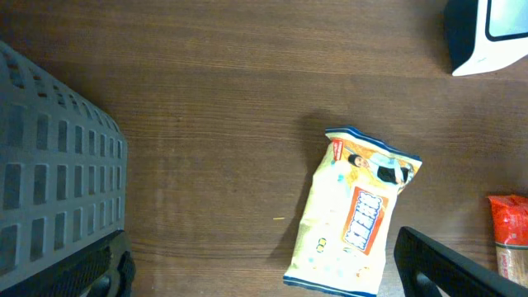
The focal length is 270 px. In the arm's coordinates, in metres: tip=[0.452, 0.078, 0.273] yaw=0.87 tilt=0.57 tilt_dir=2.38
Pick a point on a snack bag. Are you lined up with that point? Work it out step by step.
Snack bag: at (365, 172)
Where the gripper would land: (255, 195)
Error right in the picture ~ 0.138 m
Error up in the picture ~ 0.034 m
Picture right, in the arm's axes = (cos(yaw), sin(yaw)) = (cos(0.87), sin(0.87)) = (0.645, 0.764)
Picture up, in the arm's axes = (-sin(yaw), cos(yaw)) = (-0.764, 0.645)
Move = error right * picture right + error up * picture up = 0.138 * (0.645, 0.764) + 0.034 * (-0.764, 0.645) = (0.063, 0.127) m
Target = tip + move = (0.452, 0.078) + (0.063, 0.127) = (0.515, 0.205) m
Length of the move = sqrt(0.063**2 + 0.127**2) = 0.142 m
Lined up (within 0.02 m)? 0.142 >= 0.02, so no
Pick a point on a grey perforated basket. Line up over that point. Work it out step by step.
Grey perforated basket: at (63, 143)
Where the gripper would land: (255, 195)
Error right in the picture ~ -0.149 m
Error up in the picture ~ 0.048 m
Picture right, in the arm's axes = (cos(yaw), sin(yaw)) = (cos(0.87), sin(0.87)) = (0.645, 0.764)
Picture up, in the arm's axes = (-sin(yaw), cos(yaw)) = (-0.764, 0.645)
Move = error right * picture right + error up * picture up = -0.149 * (0.645, 0.764) + 0.048 * (-0.764, 0.645) = (-0.133, -0.083) m
Target = tip + move = (0.452, 0.078) + (-0.133, -0.083) = (0.319, -0.005) m
Length of the move = sqrt((-0.133)**2 + (-0.083)**2) = 0.157 m
Lined up before moving (within 0.02 m)? 0.157 >= 0.02, so no
